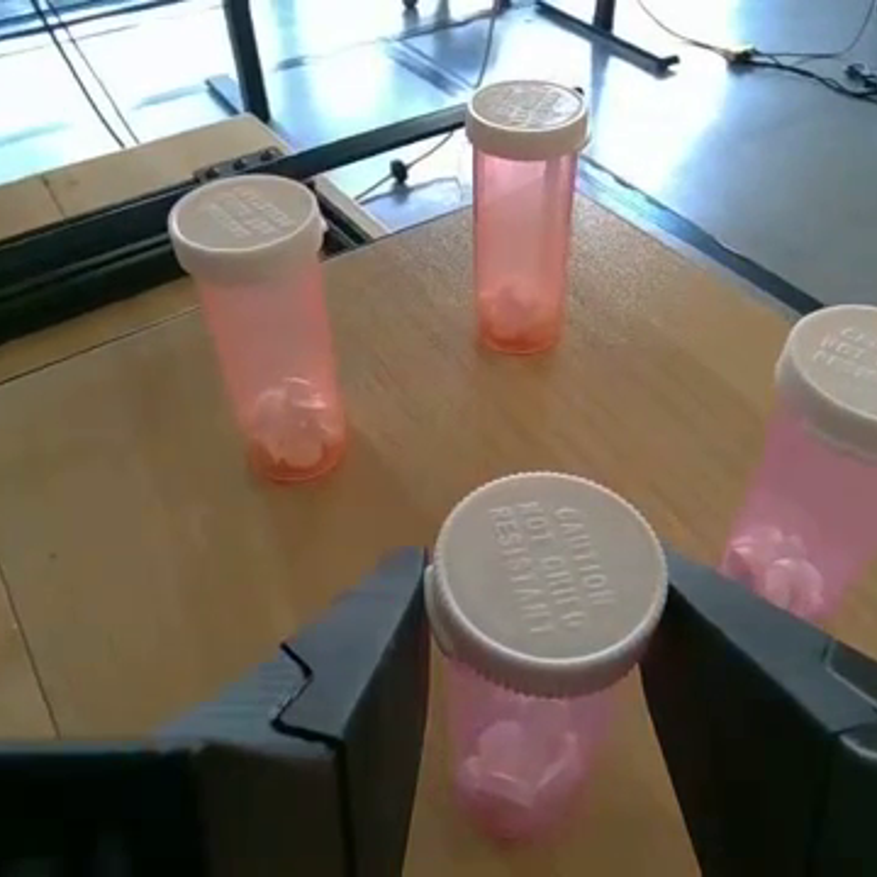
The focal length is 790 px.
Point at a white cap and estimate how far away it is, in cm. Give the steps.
Pixel: (546, 576)
Endpoints: (434, 546), (656, 620)
Apparent size = sqrt((656 - 434)**2 + (620 - 546)**2) = 234 px
True size ~ 2.6 cm
Depth = focal length * true size / apparent size = 790 * 2.6 / 234 = 8.8 cm
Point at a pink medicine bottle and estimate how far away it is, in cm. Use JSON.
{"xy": [527, 120], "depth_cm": 16.8}
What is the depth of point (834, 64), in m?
2.752
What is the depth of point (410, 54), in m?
2.874
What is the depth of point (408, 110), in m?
2.550
